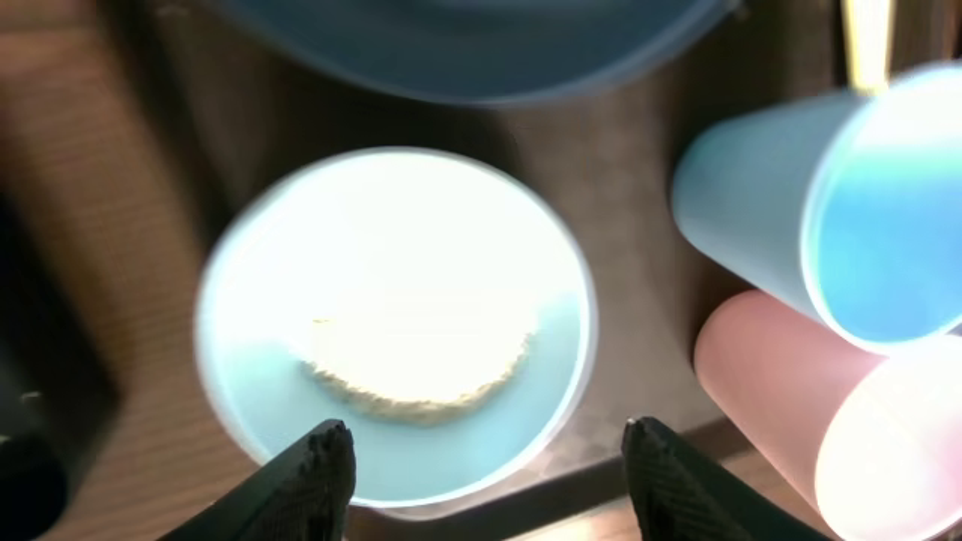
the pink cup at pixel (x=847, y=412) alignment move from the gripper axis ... 113 mm right / 33 mm down.
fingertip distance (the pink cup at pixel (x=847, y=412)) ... 127 mm.
